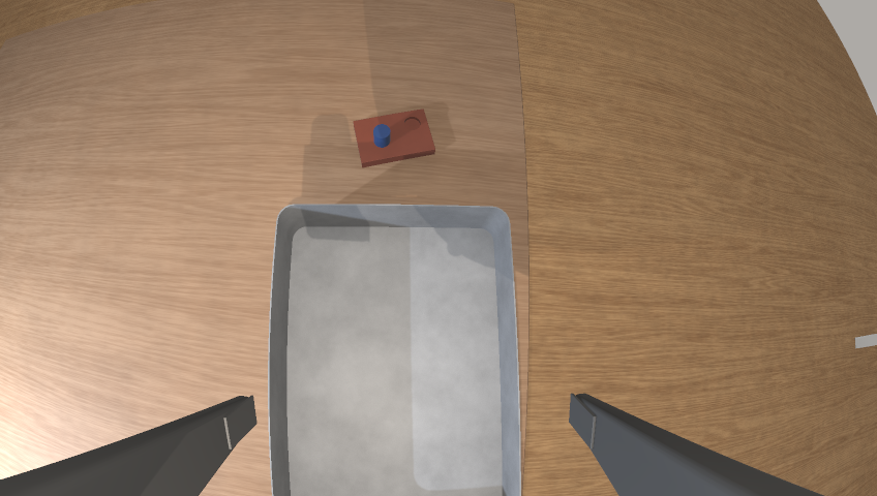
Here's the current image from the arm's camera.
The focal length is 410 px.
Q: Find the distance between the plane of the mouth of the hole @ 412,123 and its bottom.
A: 6 mm
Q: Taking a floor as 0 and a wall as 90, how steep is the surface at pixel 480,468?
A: 0 deg
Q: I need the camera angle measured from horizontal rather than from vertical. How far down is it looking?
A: 73 deg
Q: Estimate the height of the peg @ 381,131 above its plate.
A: 26 mm
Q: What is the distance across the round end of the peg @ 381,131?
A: 24 mm
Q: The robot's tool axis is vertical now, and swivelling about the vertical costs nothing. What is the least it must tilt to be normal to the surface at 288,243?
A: 89 deg
